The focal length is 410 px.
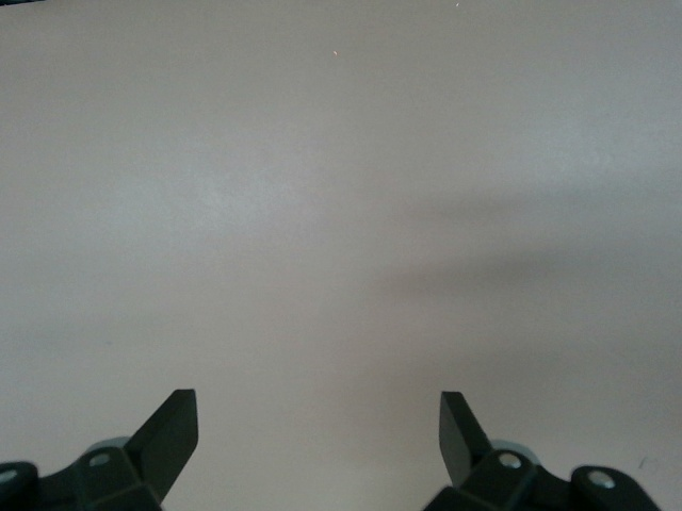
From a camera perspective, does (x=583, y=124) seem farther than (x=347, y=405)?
No

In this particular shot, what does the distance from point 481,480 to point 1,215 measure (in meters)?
0.597

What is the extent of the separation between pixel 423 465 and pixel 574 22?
23.63 inches

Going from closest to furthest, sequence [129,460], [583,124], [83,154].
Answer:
[129,460] < [583,124] < [83,154]

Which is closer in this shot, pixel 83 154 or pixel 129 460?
pixel 129 460

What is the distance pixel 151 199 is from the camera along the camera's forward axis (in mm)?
549

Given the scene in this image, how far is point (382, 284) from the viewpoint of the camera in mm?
543

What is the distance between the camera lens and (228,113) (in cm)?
52.5

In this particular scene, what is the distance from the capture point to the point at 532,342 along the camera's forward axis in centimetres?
54.2

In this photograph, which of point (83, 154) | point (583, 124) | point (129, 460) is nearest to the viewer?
point (129, 460)

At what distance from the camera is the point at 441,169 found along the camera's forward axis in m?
0.516

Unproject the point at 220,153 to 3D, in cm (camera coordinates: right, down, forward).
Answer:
(-16.0, -13.9, 53.3)

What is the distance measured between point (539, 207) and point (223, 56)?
43.9 cm

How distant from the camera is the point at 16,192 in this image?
1.843 ft

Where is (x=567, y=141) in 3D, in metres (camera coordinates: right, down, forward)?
(0.271, -0.146, 0.499)

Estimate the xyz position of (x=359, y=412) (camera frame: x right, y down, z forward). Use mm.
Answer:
(22, 211, 574)

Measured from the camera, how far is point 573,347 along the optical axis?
0.539 meters

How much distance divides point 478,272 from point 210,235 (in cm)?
35.5

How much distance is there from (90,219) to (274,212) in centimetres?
25.5

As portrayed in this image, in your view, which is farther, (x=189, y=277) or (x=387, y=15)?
(x=189, y=277)

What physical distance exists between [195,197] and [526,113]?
0.431 m

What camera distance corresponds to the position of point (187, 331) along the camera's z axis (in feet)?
1.878

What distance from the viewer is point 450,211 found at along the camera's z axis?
0.522 meters
